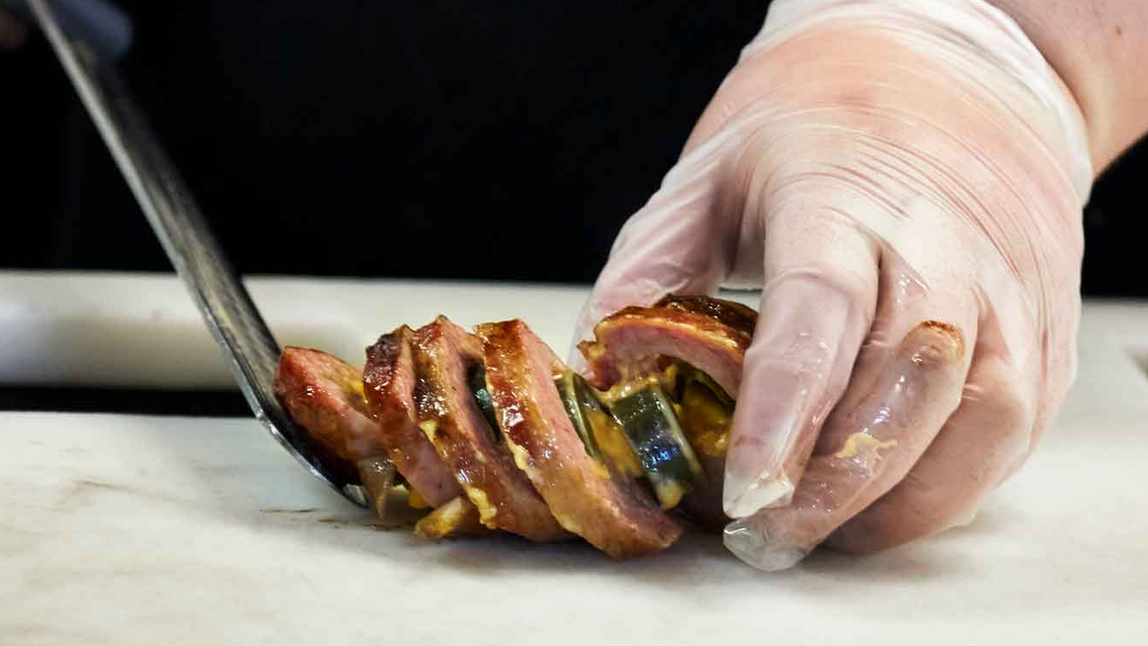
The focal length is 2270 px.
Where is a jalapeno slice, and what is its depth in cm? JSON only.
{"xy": [656, 440], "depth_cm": 46.2}
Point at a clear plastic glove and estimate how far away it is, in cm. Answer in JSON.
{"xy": [879, 259], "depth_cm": 47.7}
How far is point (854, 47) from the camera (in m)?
0.530
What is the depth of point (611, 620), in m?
0.436
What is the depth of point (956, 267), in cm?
48.1
